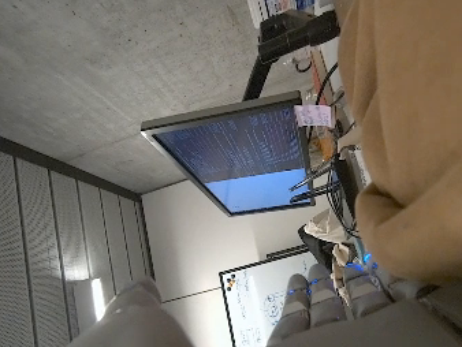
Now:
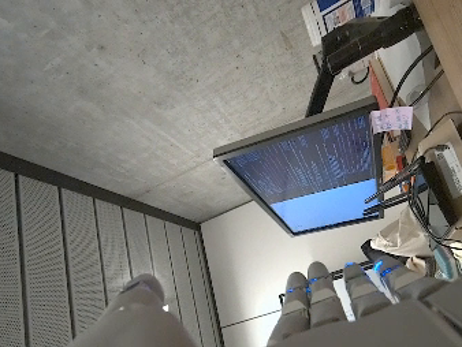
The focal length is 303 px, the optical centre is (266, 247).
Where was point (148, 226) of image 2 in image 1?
[80, 193]
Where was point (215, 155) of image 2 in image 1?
[143, 128]
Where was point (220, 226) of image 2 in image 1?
[163, 199]
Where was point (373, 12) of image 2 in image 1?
[311, 6]
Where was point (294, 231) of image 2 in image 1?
[231, 211]
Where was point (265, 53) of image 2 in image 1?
[211, 26]
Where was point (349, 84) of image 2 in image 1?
[294, 70]
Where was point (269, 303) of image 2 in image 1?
[210, 281]
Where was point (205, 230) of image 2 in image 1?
[146, 202]
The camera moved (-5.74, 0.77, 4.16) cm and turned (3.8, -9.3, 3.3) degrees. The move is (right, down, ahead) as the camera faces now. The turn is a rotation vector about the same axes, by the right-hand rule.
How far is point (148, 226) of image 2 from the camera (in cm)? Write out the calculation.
In image 1: (80, 193)
Lens distortion: small
Corrected for the turn = (80, 193) rotated by (-3.8, 9.3, -3.3) degrees = (141, 225)
Shift in x = 141 - 148 = -7 px, too small to triangulate
Estimated depth ≈ 211.5 cm
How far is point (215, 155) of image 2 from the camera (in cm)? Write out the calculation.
In image 1: (143, 128)
Lens distortion: small, but non-square pixels can throw off triangulation
Estimated depth ≈ 70.7 cm
